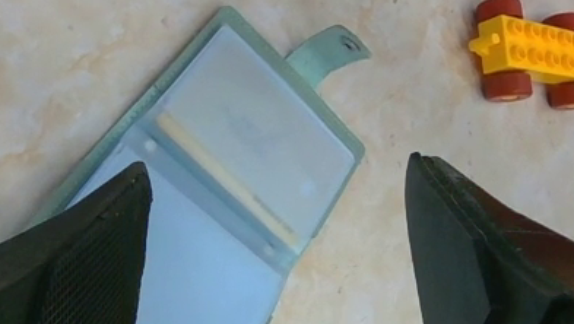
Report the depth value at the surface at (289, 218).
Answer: approximately 29.4 cm
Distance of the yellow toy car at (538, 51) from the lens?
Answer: approximately 37.3 cm
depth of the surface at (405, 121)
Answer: approximately 35.2 cm
